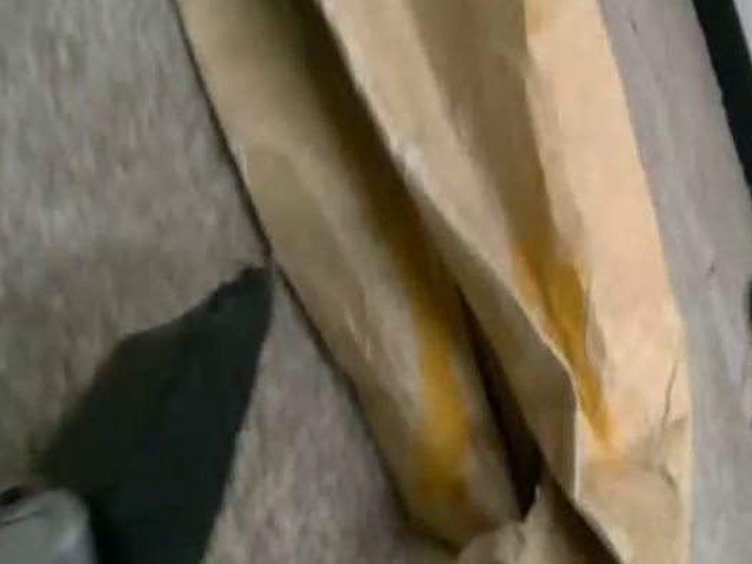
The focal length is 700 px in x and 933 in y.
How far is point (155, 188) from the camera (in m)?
0.140
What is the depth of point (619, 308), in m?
0.180
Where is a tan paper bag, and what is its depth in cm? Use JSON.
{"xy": [403, 55], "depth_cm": 16.2}
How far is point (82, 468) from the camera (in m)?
0.080
